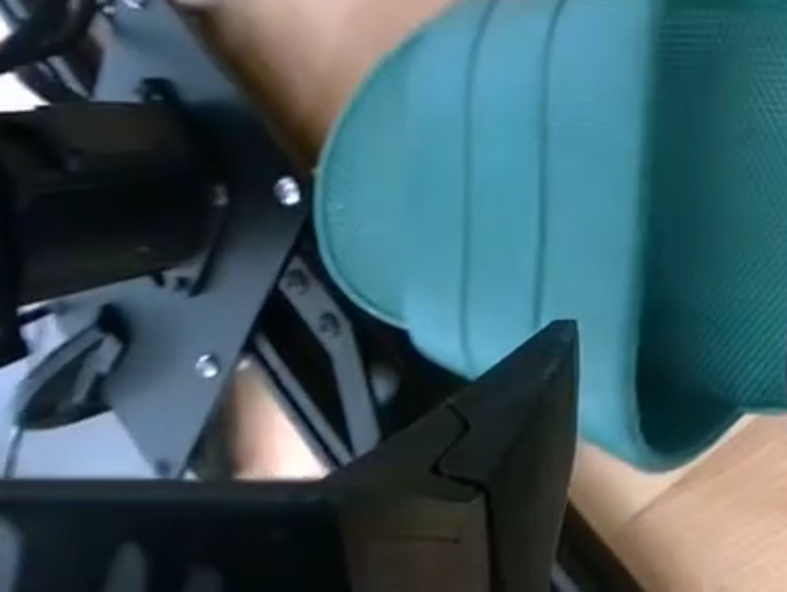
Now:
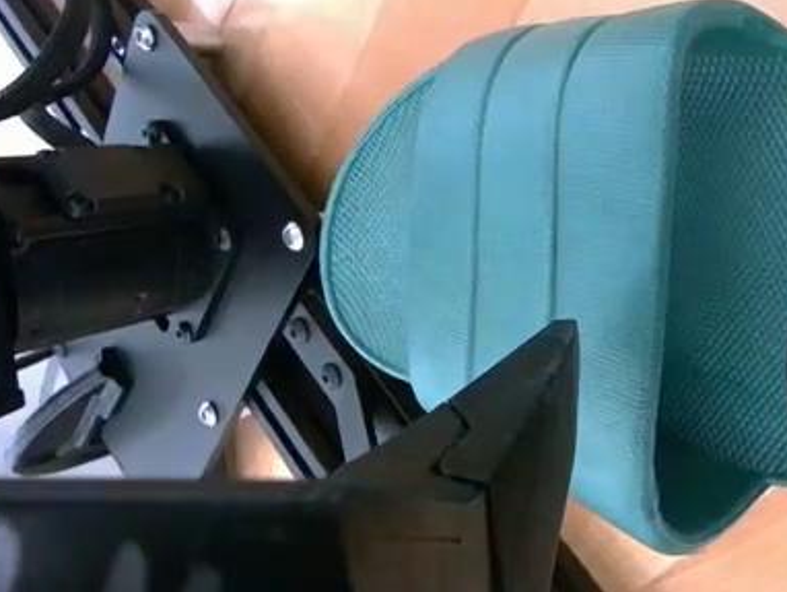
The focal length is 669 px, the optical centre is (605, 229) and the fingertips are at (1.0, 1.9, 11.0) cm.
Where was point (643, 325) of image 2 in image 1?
[627, 276]
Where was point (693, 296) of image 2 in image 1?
[672, 241]
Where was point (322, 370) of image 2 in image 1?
[319, 320]
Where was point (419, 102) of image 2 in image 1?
[408, 59]
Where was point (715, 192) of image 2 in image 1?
[695, 144]
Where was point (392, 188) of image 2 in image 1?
[385, 145]
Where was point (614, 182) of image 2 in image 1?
[599, 140]
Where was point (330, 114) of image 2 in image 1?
[323, 66]
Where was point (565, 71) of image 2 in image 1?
[549, 28]
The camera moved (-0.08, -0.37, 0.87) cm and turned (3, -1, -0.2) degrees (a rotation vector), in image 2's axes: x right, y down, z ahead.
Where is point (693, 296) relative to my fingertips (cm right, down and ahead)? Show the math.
Match in image 1: (672, 241)
Lens distortion: small
Corrected for the turn = (672, 241) rotated by (-3, 1, 0.2) degrees = (684, 276)
Disparity in y = 276 - 296 = -20 px
Pixels from centre = 276 - 229 = 47 px
Depth = (focal length × move down - pixels from centre × move ahead) / disparity = (669 × (-0.37) - 47 × 0.87) / (-20) = (-247.53 - 40.89) / (-20) = -288.42 / (-20) = 14.4 cm
Right of the camera = (x - centre x) × depth / focal length = (693 - 605) × 14.4 / 669 = 1.9 cm
Down from the camera = (y - centre y) × depth / focal length = (296 - 229) × 14.4 / 669 = 1.4 cm
Offset = (right, down, depth) - fingertips = (1.9, 1.4, 14.4) - (1.0, 1.9, 11.0) = (0.9, -0.5, 3.4) cm
Would the fingertips close on that exact spot? no
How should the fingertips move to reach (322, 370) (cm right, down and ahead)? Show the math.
Match in image 1: (319, 320)
Lens distortion: small
Corrected for the turn = (319, 320) rotated by (-3, 1, 0.2) degrees = (330, 354)
Disparity in y = 354 - 370 = -16 px
Pixels from centre = 354 - 229 = 125 px
Depth = (focal length × move down - pixels from centre × move ahead) / disparity = (669 × (-0.37) - 125 × 0.87) / (-16) = (-247.53 - 108.75) / (-16) = -356.28 / (-16) = 22.3 cm
Right of the camera = (x - centre x) × depth / focal length = (322 - 605) × 22.3 / 669 = -9.4 cm
Down from the camera = (y - centre y) × depth / focal length = (370 - 229) × 22.3 / 669 = 4.7 cm
Offset = (right, down, depth) - fingertips = (-9.4, 4.7, 22.3) - (1.0, 1.9, 11.0) = (-10.4, 2.8, 11.3) cm
Would the fingertips close on that exact spot? no
